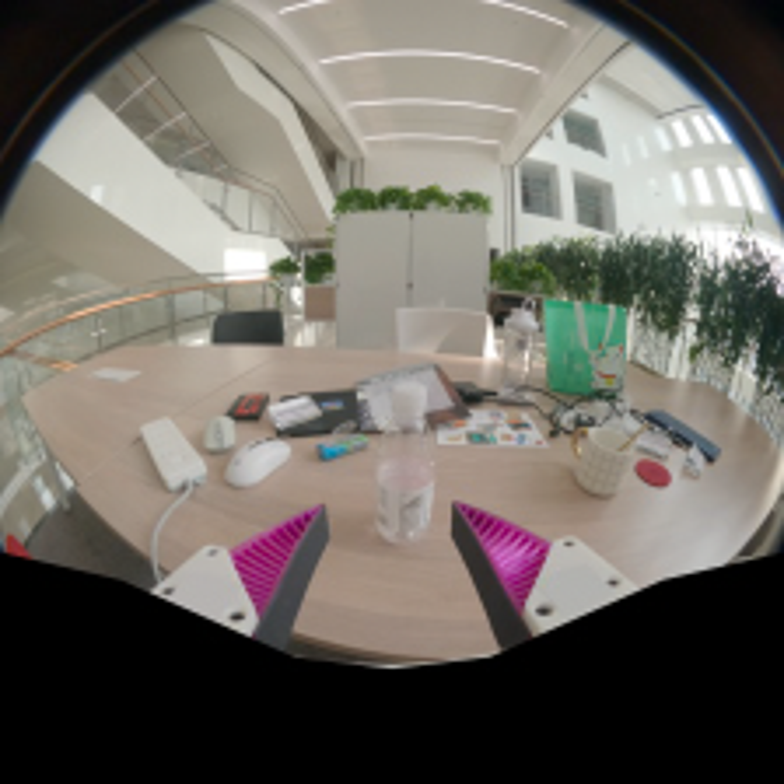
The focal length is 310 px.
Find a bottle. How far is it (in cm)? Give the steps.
Position in the image: (404, 474)
Endpoints: (379, 460), (431, 463)
Span in the image = sqrt((431 - 379)^2 + (463 - 460)^2) = 52 px
Physical span: about 5.0 cm
Distance = focal length * physical span / span in the image = 310 * 5.0 / 52 = 29.8 cm
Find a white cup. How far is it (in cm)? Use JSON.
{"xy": [603, 467], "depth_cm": 33.7}
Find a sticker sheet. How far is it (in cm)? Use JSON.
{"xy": [484, 425], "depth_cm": 57.7}
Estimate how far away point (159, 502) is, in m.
0.304
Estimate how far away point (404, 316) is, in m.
1.143
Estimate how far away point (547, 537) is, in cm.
29.6
